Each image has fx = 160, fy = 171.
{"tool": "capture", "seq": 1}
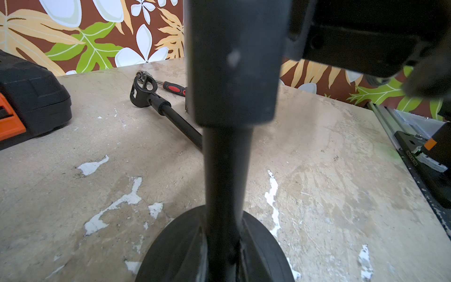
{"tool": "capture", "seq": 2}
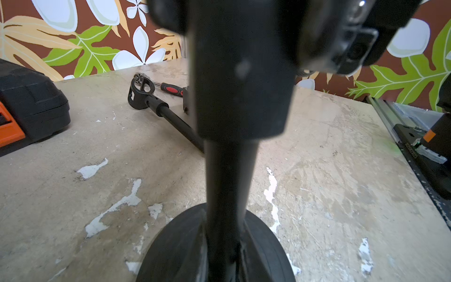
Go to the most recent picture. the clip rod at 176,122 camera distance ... 24.1 cm
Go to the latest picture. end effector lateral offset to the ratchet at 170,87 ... Left: 12.3 cm
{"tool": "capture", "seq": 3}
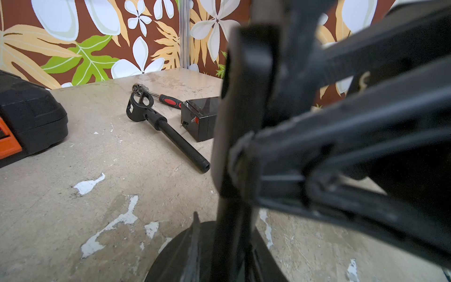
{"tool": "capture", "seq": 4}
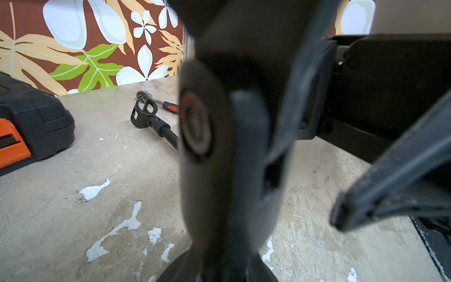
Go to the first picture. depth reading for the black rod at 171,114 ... 24.8 cm
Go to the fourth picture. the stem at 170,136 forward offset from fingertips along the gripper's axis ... 17.2 cm
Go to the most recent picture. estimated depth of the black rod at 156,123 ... 27.4 cm
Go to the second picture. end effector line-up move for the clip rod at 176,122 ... Left: 7.4 cm, up: 0.0 cm
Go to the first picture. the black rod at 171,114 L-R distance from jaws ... Left: 8.3 cm
